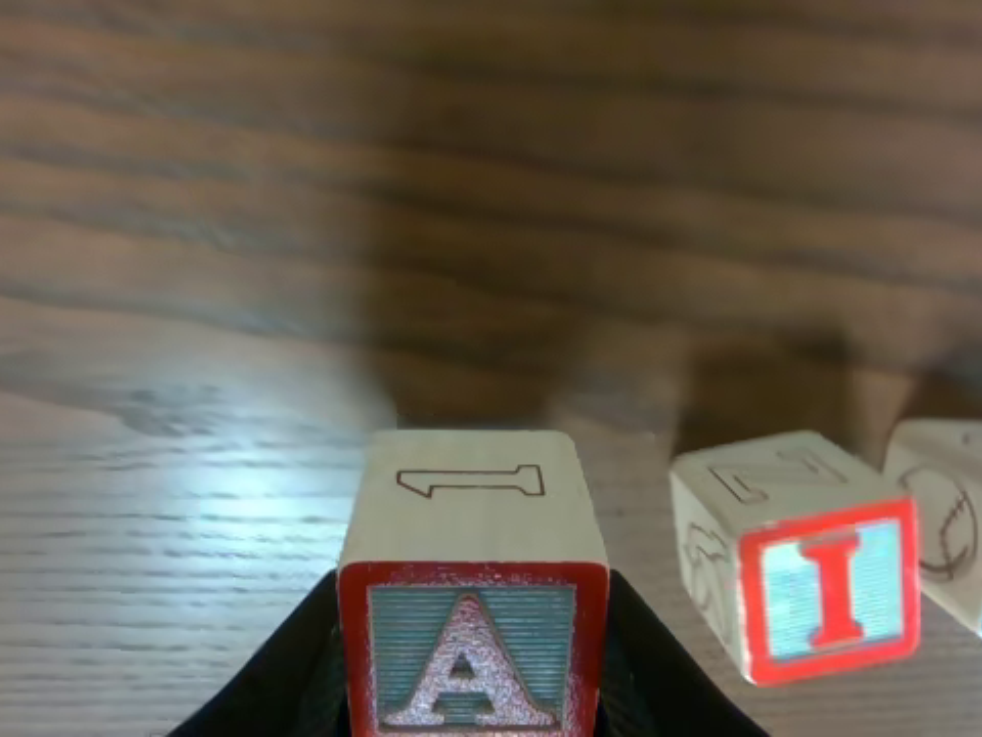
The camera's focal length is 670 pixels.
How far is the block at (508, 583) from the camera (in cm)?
7.2
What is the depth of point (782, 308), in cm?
12.5
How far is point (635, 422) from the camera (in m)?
0.129
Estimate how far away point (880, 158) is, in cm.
11.9
